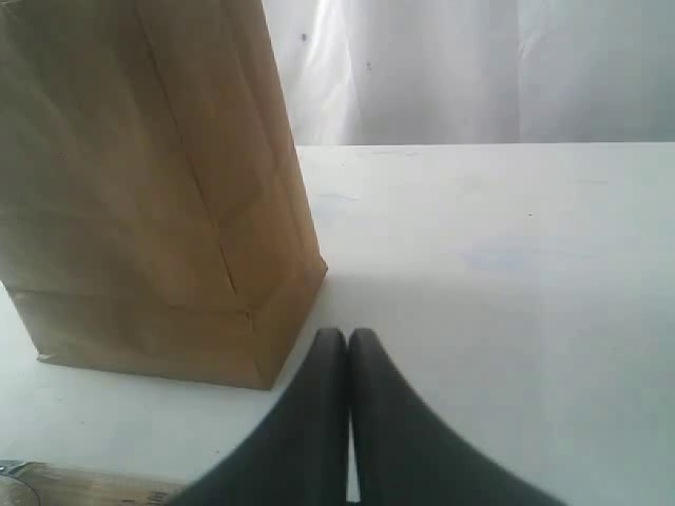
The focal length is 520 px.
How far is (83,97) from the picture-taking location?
254mm

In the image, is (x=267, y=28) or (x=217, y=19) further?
(x=267, y=28)

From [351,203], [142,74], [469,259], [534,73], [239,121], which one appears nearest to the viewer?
[142,74]

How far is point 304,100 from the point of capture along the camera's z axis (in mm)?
829

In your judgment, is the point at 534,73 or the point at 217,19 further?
the point at 534,73

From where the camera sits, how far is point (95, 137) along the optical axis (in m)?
0.266

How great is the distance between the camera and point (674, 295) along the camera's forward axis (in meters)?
0.397

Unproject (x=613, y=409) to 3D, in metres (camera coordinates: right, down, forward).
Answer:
(0.166, 0.107, 0.315)

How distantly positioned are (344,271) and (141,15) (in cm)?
27.7

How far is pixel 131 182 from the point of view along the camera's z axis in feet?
0.908

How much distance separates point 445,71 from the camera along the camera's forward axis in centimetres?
71.8

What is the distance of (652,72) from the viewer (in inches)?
24.71

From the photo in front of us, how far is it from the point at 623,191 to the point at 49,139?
20.37 inches

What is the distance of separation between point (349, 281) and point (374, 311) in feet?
0.151

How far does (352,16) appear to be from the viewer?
73.1cm

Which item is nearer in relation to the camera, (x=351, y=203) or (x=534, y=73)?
(x=351, y=203)

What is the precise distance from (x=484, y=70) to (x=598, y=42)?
0.445 ft

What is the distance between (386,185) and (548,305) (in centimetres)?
25.6

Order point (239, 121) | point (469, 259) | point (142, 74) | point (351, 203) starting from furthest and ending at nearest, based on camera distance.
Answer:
point (351, 203), point (469, 259), point (239, 121), point (142, 74)

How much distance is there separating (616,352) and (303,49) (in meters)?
0.610

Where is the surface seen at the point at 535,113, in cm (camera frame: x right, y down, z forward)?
(26.7, -15.8, 70.2)

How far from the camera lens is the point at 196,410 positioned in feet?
1.116

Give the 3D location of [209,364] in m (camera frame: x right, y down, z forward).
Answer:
(-0.084, 0.089, 0.346)
